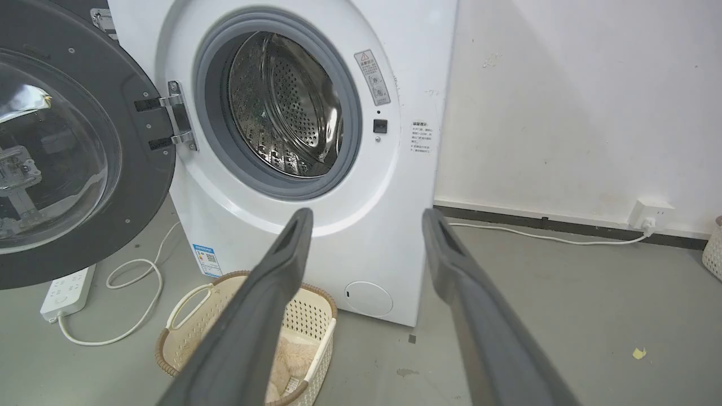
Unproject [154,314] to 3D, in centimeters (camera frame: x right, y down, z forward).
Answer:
(-53.1, 29.8, 69.6)

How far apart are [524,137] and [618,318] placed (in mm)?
543

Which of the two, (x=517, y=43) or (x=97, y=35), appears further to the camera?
(x=517, y=43)

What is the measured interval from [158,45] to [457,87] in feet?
2.460

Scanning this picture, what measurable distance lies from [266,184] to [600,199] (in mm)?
1019

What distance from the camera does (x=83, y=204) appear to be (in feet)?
1.537

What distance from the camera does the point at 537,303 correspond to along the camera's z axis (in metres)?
0.713

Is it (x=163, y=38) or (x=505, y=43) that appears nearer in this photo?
(x=163, y=38)

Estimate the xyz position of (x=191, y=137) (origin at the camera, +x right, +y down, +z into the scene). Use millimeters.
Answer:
(-350, -128, 568)

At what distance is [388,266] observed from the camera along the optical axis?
55.7 centimetres

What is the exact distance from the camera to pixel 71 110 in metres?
0.391

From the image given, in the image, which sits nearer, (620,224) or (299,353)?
(299,353)

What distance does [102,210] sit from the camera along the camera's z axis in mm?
489

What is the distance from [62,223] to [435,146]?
641mm

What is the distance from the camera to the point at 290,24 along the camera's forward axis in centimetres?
40.6

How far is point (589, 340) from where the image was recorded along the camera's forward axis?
0.613m

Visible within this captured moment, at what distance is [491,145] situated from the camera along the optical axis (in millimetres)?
896

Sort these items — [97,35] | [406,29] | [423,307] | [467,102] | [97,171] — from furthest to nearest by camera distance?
[467,102]
[423,307]
[97,171]
[97,35]
[406,29]

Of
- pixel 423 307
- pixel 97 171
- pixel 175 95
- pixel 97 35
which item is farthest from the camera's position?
pixel 423 307

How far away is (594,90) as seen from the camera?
74.5cm

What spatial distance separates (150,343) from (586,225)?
131.7 centimetres

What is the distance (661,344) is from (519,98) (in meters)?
0.703

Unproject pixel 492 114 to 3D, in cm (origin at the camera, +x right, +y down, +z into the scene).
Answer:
(40.7, -26.3, 85.2)
